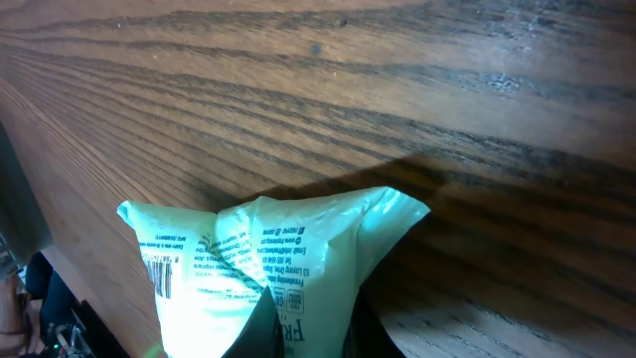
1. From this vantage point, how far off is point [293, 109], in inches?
3.8
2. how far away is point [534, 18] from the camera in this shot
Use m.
0.055
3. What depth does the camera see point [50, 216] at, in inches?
15.8
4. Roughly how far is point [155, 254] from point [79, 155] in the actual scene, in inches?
7.1
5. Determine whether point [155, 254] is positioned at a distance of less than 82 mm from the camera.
no
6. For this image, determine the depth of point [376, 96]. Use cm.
7.9
